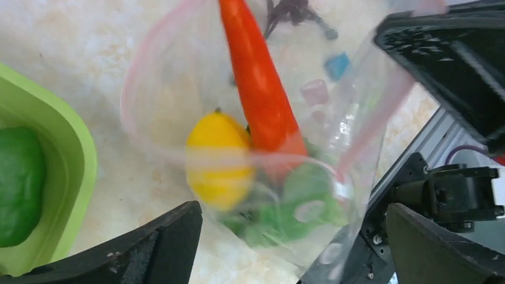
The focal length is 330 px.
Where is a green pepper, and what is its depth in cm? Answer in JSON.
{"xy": [5, 157], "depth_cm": 22.1}
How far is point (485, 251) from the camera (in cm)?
8.8
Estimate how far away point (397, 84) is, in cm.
18.4
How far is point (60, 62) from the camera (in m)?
0.308
